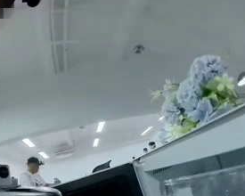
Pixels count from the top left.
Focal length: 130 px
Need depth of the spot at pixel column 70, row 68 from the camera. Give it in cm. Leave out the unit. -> 284.1
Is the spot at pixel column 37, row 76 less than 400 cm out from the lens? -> Yes
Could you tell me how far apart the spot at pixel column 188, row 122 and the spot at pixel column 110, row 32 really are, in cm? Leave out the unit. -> 278.0
